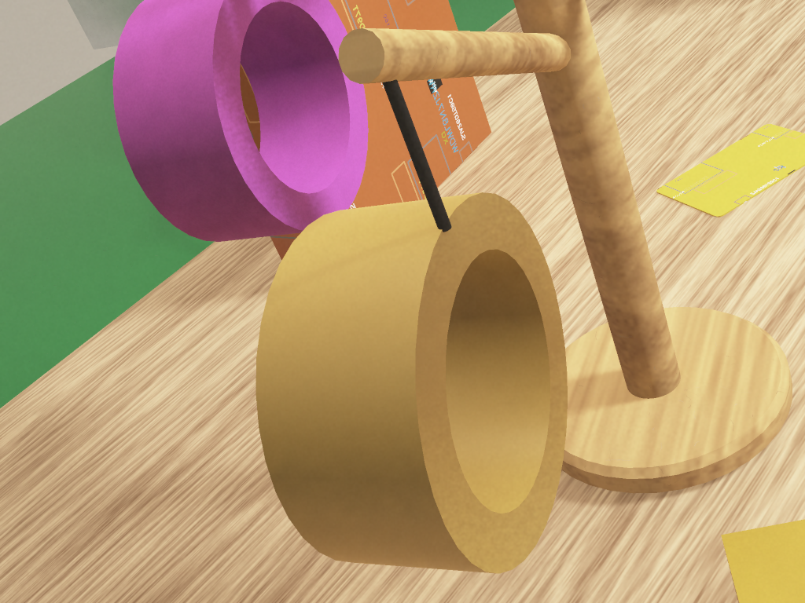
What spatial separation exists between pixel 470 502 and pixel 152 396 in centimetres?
35.9

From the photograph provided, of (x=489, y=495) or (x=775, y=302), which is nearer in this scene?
(x=489, y=495)

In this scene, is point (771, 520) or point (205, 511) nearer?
point (771, 520)

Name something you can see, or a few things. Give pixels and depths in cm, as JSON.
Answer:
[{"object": "card", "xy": [739, 171], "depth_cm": 56.0}]

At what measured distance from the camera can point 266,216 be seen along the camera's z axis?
1.242ft

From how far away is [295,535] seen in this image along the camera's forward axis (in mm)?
442

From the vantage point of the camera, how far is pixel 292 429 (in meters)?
0.259

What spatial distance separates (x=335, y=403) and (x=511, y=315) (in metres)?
0.090

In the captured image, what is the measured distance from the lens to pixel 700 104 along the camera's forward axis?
644mm

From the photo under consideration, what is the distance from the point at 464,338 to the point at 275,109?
0.560 ft

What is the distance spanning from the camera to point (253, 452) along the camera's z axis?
19.78 inches

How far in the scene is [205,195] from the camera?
37.6 cm

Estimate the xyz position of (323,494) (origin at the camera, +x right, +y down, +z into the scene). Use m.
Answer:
(-0.021, 0.051, 0.261)

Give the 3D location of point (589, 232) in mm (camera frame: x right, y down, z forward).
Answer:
(71, -26, 375)

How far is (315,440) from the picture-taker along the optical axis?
0.840 ft

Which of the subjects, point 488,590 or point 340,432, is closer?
point 340,432

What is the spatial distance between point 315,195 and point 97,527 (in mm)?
216

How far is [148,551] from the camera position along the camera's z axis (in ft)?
1.533
